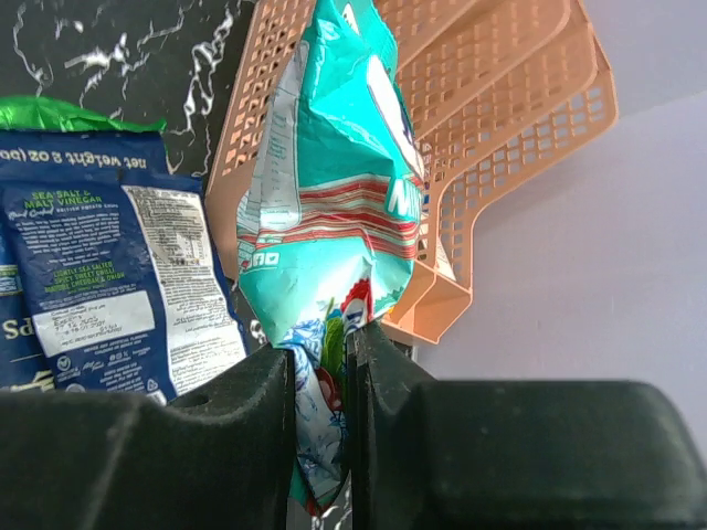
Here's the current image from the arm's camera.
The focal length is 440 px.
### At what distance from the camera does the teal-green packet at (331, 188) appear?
It's about 12.0 centimeters away.

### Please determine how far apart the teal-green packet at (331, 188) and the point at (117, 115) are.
About 31.0 centimeters, straight-line.

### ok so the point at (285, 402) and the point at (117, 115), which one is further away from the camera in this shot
the point at (117, 115)

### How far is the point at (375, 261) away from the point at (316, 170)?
Straight line: 3.0 centimeters.

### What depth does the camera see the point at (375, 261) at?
The depth is 12.5 centimeters.

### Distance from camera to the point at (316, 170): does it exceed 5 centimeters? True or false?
true

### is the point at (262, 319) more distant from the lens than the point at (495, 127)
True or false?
false

